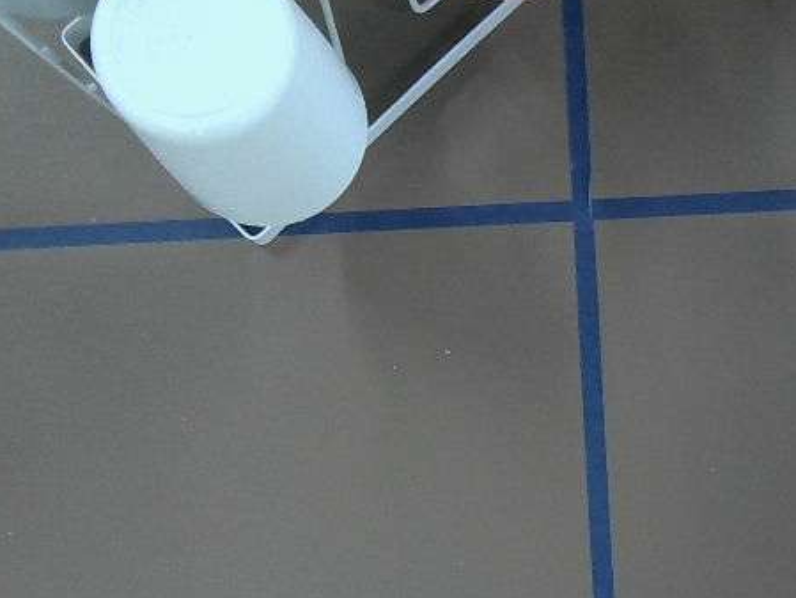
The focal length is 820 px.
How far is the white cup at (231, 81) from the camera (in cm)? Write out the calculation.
Actual size ≈ 6.1 cm
Endpoints: (150, 152), (307, 16)
Size in the image = √((307 − 150)² + (152 − 16)²) = 208 px
Depth = focal length × actual size / size in the image = 820 × 6.1 / 208 = 24.0 cm
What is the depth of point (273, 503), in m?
0.383
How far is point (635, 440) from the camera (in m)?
0.385
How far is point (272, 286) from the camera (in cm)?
38.3
